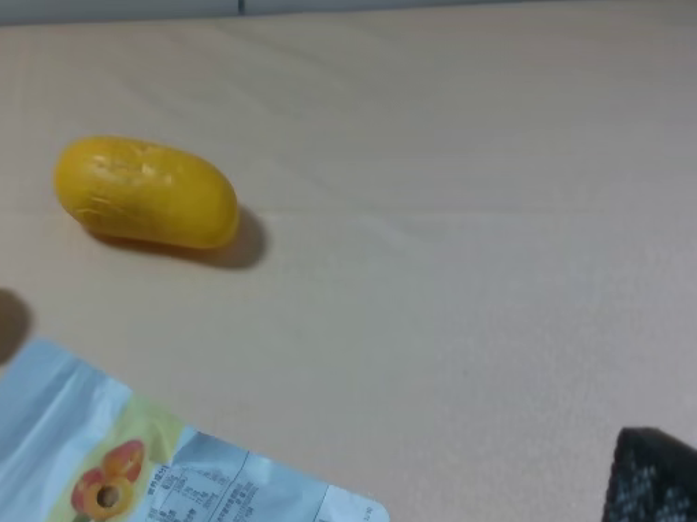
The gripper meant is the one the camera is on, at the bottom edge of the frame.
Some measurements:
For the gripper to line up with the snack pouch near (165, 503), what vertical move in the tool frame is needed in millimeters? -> down by 151
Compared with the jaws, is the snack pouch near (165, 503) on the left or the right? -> left
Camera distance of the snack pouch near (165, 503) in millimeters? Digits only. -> 360
